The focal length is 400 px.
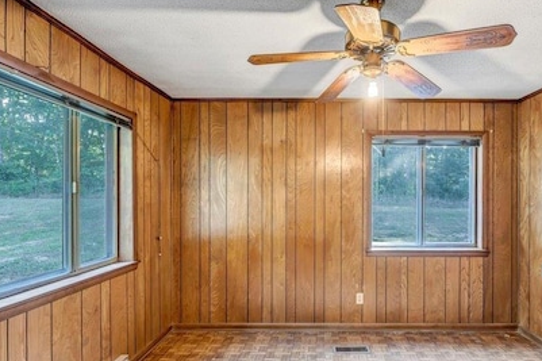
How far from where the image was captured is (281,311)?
13.7ft

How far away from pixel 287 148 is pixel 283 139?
10cm

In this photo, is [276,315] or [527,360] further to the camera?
[276,315]

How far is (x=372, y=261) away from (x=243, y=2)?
9.57ft

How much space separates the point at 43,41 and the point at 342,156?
2.75m

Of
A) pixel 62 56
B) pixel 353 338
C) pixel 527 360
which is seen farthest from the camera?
pixel 353 338

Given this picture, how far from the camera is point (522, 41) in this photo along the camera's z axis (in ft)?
8.34

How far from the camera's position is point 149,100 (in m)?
3.92

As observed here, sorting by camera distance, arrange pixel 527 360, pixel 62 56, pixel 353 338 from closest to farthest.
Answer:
pixel 62 56 < pixel 527 360 < pixel 353 338

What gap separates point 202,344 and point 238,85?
247cm

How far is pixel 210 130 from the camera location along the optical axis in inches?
172

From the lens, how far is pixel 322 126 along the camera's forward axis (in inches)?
168

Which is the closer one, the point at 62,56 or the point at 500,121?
the point at 62,56

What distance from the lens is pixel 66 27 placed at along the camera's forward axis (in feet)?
8.62

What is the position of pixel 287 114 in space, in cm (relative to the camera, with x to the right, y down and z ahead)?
(19, -69, 430)

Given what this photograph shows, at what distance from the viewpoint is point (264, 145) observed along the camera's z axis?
4.30 m

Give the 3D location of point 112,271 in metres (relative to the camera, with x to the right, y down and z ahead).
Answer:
(-1.17, 0.69, 3.10)

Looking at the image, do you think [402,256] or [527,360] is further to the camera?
[402,256]

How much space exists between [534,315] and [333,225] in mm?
2165

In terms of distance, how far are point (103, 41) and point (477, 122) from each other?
11.6 feet

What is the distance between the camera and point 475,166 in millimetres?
4201

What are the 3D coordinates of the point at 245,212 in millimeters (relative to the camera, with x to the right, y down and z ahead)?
(-257, 352, 4286)

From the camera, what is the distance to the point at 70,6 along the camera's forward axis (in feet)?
7.69
